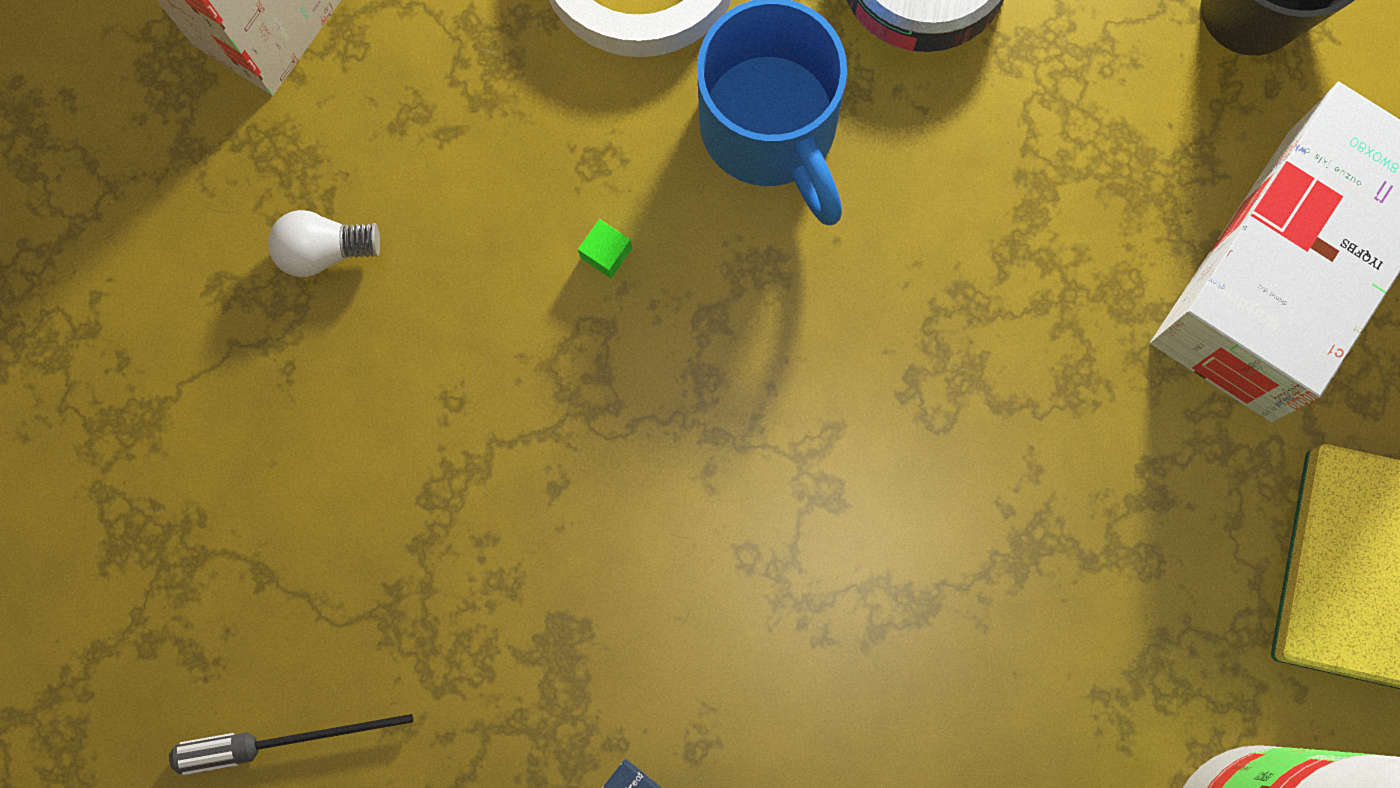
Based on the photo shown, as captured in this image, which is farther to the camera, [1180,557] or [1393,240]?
[1180,557]

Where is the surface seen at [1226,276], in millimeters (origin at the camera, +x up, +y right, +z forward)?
(53, 238, 831)

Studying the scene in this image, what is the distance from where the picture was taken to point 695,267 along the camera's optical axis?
35.94 inches

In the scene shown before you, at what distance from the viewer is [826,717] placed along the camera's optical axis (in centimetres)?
87.6

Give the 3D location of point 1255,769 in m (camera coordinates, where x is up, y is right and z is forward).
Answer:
(-0.161, 0.238, 0.788)

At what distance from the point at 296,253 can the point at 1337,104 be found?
492 millimetres

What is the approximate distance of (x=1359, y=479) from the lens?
86.7 centimetres

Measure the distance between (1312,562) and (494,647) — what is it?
388 millimetres

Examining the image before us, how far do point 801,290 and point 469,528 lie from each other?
0.657 feet

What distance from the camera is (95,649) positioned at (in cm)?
88.6

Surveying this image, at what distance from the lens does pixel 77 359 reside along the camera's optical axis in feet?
2.982

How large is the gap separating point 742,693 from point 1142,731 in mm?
190

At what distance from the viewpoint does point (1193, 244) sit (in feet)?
2.992

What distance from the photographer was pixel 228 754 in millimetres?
862

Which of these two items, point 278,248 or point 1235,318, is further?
point 278,248

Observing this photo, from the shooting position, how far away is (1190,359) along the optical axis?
34.90 inches
